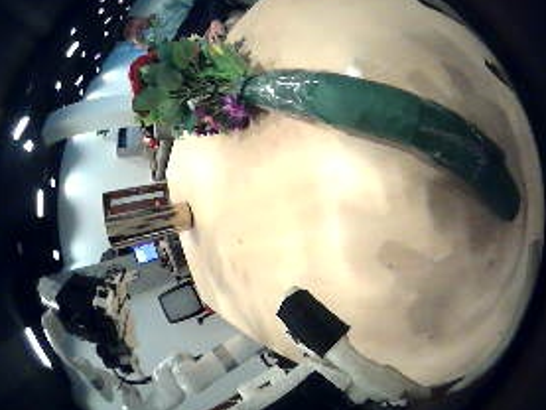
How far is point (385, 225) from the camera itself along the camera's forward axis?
4.52 inches

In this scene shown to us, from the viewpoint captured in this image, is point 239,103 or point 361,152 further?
point 239,103

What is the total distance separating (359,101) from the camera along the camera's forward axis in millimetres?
75

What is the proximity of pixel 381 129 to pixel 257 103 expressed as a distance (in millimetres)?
115

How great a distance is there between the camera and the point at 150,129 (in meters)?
2.177

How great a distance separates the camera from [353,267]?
139mm

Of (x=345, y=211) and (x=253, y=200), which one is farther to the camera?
(x=253, y=200)

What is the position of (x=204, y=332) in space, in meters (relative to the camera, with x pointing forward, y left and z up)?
(1.475, 0.931, -1.710)

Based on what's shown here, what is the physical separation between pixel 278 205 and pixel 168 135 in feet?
9.787

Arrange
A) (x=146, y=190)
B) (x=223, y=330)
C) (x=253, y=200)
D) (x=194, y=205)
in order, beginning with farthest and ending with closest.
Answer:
(x=146, y=190)
(x=223, y=330)
(x=194, y=205)
(x=253, y=200)

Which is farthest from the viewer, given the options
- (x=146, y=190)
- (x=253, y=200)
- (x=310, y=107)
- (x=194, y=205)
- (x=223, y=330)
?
(x=146, y=190)

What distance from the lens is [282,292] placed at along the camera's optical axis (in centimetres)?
22.2

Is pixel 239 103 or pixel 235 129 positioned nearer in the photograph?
pixel 239 103

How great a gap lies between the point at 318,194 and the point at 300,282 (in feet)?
0.416

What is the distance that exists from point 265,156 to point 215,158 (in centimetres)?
15.1

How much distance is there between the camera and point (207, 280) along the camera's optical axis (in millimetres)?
501

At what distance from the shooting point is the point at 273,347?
0.280m

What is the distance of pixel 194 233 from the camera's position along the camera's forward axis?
1.627 ft

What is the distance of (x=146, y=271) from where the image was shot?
1.833 metres

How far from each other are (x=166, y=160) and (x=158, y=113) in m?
3.396

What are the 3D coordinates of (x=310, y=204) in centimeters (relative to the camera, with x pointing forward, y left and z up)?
(16.7, -4.3, 0.1)

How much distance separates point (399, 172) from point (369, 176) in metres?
0.027

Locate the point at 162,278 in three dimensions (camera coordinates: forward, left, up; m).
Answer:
(1.968, 1.871, -1.238)
